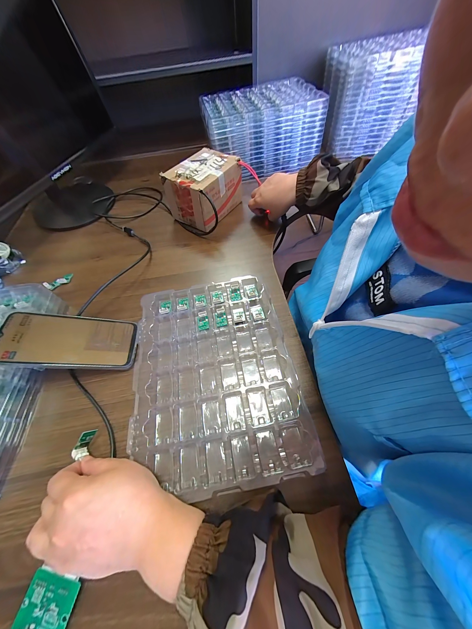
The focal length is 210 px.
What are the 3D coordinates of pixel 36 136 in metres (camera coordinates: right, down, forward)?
(-0.776, -0.691, 0.812)

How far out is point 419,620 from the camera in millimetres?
115

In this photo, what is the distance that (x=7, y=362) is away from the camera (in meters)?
0.251

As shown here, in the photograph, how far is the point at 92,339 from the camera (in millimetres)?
299

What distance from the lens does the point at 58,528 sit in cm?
16.3

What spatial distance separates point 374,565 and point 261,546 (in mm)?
75

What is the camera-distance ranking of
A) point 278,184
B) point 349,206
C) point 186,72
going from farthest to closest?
point 186,72 > point 278,184 > point 349,206

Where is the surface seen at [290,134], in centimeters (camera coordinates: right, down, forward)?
(13.0, -43.4, 50.4)

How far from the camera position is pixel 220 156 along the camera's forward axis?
1.460 feet

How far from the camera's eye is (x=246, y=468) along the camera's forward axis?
22.6cm

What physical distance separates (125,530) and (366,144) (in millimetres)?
850

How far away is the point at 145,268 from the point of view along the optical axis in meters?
0.416

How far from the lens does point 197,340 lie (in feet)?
1.039

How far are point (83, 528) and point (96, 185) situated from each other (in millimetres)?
713

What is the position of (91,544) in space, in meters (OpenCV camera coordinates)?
(-0.112, 0.179, 0.162)

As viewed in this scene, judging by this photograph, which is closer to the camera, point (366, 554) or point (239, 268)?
point (366, 554)

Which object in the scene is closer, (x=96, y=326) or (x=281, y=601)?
(x=281, y=601)

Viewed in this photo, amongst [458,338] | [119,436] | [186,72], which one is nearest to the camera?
[458,338]

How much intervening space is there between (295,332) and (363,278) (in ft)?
0.461

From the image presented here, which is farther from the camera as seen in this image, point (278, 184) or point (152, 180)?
point (152, 180)

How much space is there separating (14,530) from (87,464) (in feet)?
0.315

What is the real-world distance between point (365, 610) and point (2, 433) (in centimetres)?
37.2

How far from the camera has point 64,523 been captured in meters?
0.164
